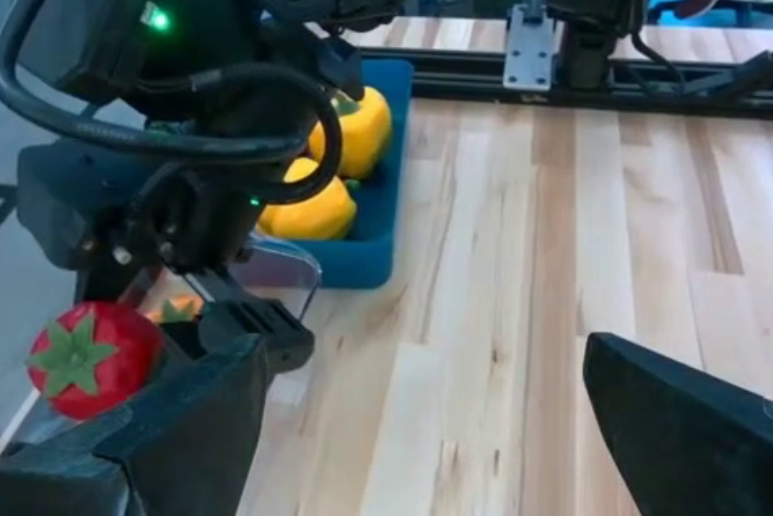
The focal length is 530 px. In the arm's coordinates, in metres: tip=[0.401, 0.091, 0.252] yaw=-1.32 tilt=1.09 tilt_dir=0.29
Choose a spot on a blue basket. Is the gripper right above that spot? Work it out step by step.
Blue basket: pixel (357, 261)
Spot straight below the gripper: below the image
Gap right in the image ≈ -0.041 m
Gap up in the image ≈ 0.220 m
Image right, in the arm's axes = (cos(yaw), sin(yaw)) = (cos(-1.32), sin(-1.32)) = (0.248, -0.969)
Image up, in the arm's axes = (-sin(yaw), cos(yaw)) = (0.969, 0.248)
Move = gap right · image right + gap up · image up = -0.041 · (0.248, -0.969) + 0.220 · (0.969, 0.248) = (0.203, 0.094) m
Target = tip + move = (0.401, 0.091) + (0.203, 0.094) = (0.604, 0.185) m
Length of the move = √(0.203² + 0.094²) = 0.224 m
Lined up (within 0.02 m)? 0.224 ≥ 0.02, so no
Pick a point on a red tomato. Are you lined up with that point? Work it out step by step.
Red tomato: pixel (96, 350)
Spot straight below the gripper: below the image
Gap right in the image ≈ -0.168 m
Gap up in the image ≈ 0.096 m
Image right, in the arm's axes = (cos(yaw), sin(yaw)) = (cos(-1.32), sin(-1.32)) = (0.248, -0.969)
Image up, in the arm's axes = (-sin(yaw), cos(yaw)) = (0.969, 0.248)
Move = gap right · image right + gap up · image up = -0.168 · (0.248, -0.969) + 0.096 · (0.969, 0.248) = (0.051, 0.187) m
Target = tip + move = (0.401, 0.091) + (0.051, 0.187) = (0.452, 0.278) m
Length of the move = √(0.051² + 0.187²) = 0.194 m
Lined up (within 0.02 m)? 0.194 ≥ 0.02, so no
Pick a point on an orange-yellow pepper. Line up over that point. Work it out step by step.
Orange-yellow pepper: pixel (363, 114)
Spot straight below the gripper: below the image
Gap right in the image ≈ -0.034 m
Gap up in the image ≈ 0.358 m
Image right, in the arm's axes = (cos(yaw), sin(yaw)) = (cos(-1.32), sin(-1.32)) = (0.248, -0.969)
Image up, in the arm's axes = (-sin(yaw), cos(yaw)) = (0.969, 0.248)
Move = gap right · image right + gap up · image up = -0.034 · (0.248, -0.969) + 0.358 · (0.969, 0.248) = (0.338, 0.122) m
Target = tip + move = (0.401, 0.091) + (0.338, 0.122) = (0.739, 0.213) m
Length of the move = √(0.338² + 0.122²) = 0.359 m
Already lined up (within 0.02 m)? 0.359 ≥ 0.02, so no
